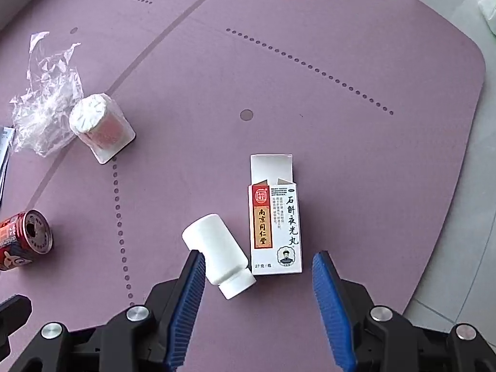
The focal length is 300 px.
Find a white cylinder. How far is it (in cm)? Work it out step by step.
Position in the image: (209, 236)
Edges: (197, 220), (241, 291)
Apparent size = √((241 − 197)² + (291 − 220)²) = 84 px
True size ≈ 8.3 cm
Depth = focal length × true size ÷ apparent size = 300 × 8.3 ÷ 84 = 29.6 cm
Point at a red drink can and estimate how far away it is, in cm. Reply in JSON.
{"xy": [22, 238], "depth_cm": 26.3}
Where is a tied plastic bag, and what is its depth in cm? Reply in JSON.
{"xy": [43, 108], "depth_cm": 29.9}
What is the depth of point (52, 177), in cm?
34.5
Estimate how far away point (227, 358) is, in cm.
28.7
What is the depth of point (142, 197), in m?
0.34
